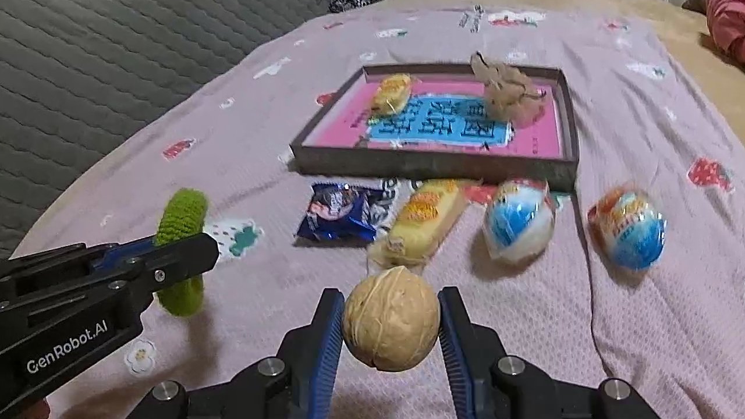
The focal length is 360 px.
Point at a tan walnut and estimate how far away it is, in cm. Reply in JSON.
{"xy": [390, 320], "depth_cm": 10.2}
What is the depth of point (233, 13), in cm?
83.7
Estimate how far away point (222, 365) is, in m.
0.208
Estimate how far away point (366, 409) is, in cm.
17.6
